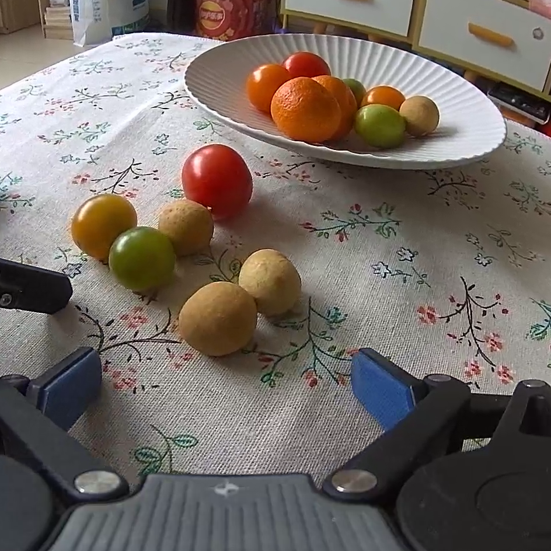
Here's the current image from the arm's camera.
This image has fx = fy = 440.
**With the gripper at the image centre, which of its sides is more likely to bump the green tomato at (x=142, y=259), left or right?**
left

**If the camera turned toward the green tomato at (x=142, y=259) and badly overshot, from which edge of the view would the green tomato at (x=142, y=259) leave, right or left?**
right

